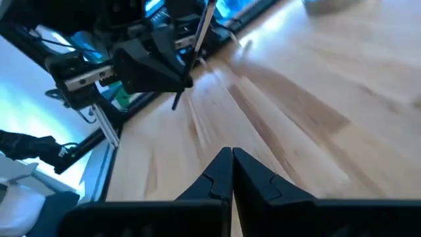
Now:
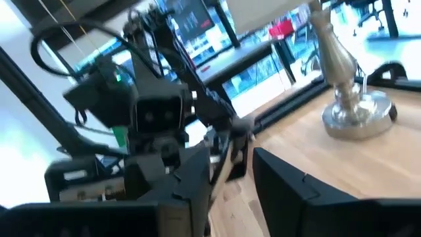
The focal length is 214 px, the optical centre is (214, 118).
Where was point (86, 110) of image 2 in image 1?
moved
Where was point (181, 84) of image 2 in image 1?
moved
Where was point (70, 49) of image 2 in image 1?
out of view
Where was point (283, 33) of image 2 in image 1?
out of view
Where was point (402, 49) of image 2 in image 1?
out of view
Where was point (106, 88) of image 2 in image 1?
moved
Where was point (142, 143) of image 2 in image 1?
moved
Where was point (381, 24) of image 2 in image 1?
out of view
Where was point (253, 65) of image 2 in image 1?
out of view
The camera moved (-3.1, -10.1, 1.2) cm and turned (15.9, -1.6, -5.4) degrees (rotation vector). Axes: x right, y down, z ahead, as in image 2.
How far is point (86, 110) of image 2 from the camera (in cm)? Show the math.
Match in image 1: it moved, so can't triangulate
Estimated depth ≈ 23.3 cm
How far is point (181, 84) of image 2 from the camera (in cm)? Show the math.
Match in image 1: it moved, so can't triangulate
Estimated depth ≈ 21.4 cm
